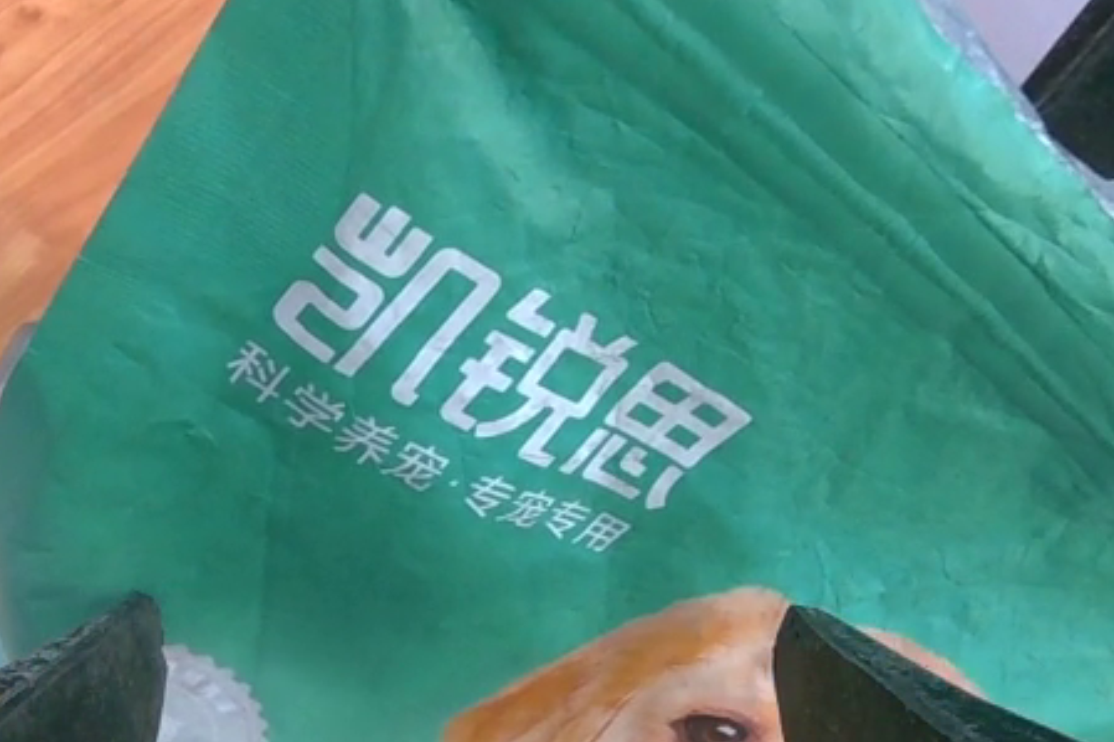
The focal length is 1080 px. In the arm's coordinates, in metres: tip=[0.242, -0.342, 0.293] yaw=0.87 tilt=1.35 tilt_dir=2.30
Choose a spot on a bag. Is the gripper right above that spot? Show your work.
Bag: at (616, 321)
Where the gripper would land: (422, 645)
Gap right in the picture ≈ -0.006 m, after correcting for the viewing angle (in raw pixels, the point is right of the landing spot)
Gap up in the picture ≈ 0.024 m
Picture right, in the arm's axes = (cos(yaw), sin(yaw)) = (cos(0.87), sin(0.87)) = (0.645, 0.764)
Picture up, in the arm's axes = (-sin(yaw), cos(yaw)) = (-0.764, 0.645)
Move = gap right · picture right + gap up · picture up = -0.006 · (0.645, 0.764) + 0.024 · (-0.764, 0.645) = (-0.022, 0.011) m
Goal = tip + move = (0.242, -0.342) + (-0.022, 0.011) = (0.220, -0.331) m
Distance to move = √((-0.022)² + 0.011²) = 0.025 m
Lined up (within 0.02 m)? 0.025 ≥ 0.02, so no
